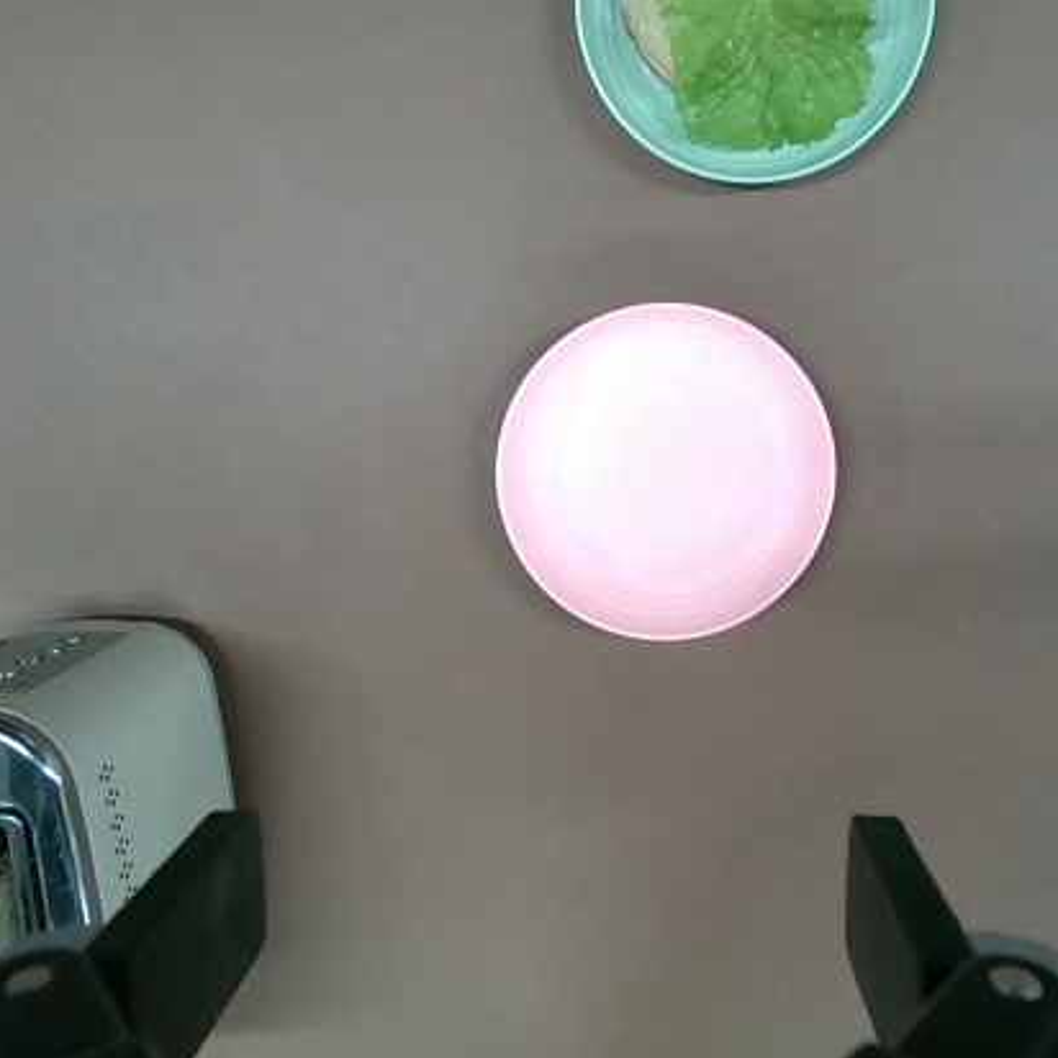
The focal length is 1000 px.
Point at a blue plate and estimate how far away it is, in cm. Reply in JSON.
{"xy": [640, 101], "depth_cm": 56.6}
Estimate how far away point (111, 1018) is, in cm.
9.6
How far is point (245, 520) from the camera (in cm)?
62.1
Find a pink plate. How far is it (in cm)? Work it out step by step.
Position in the image: (668, 455)
Endpoints: (496, 471), (835, 471)
Size in the image = 835 - 496 = 339 px
Physical size ≈ 20.1 cm
Distance = focal length · physical size / size in the image = 1000 · 20.1 / 339 = 59.3 cm
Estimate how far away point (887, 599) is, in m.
0.618
